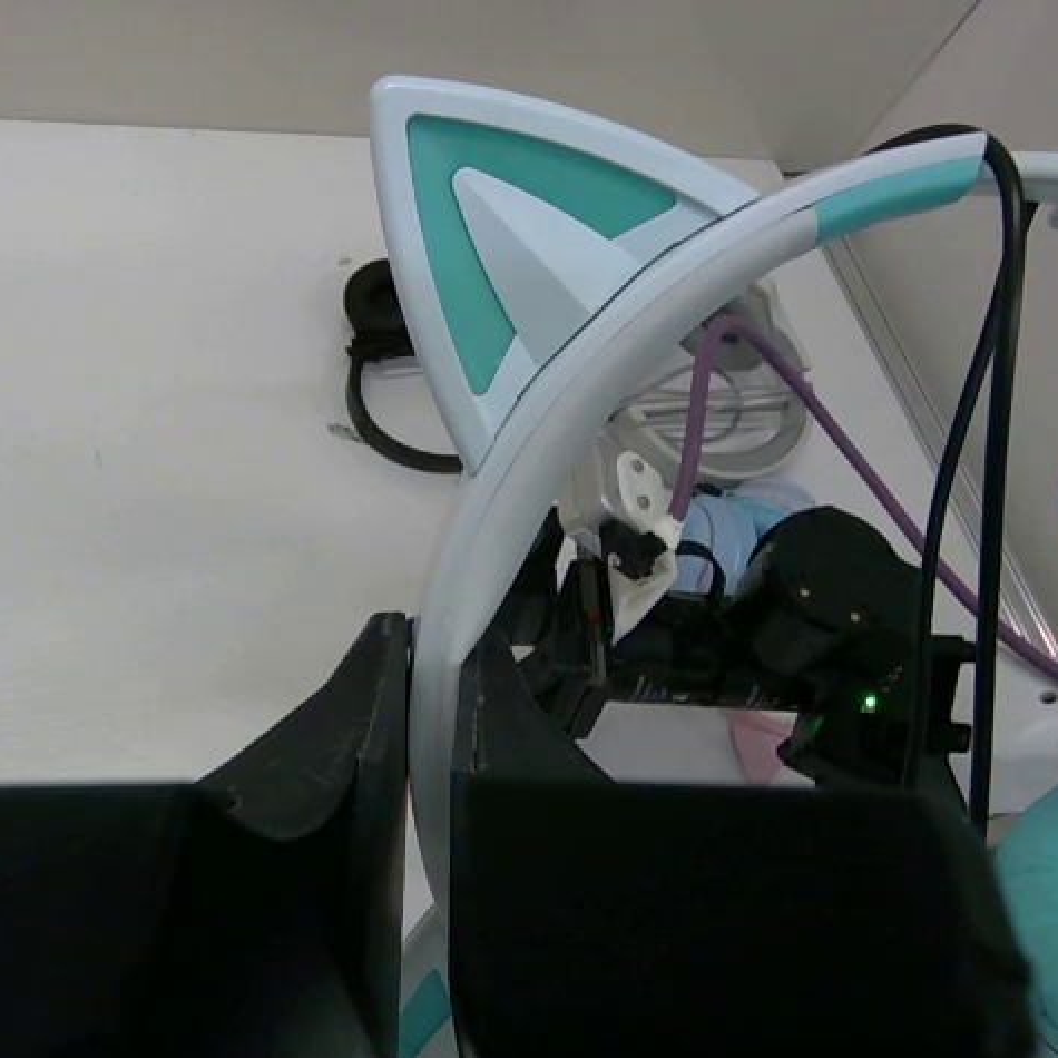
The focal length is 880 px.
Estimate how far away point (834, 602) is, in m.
0.347
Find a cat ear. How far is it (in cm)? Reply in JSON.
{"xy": [524, 206], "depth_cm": 11.4}
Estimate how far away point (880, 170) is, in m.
0.111
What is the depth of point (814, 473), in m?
0.779
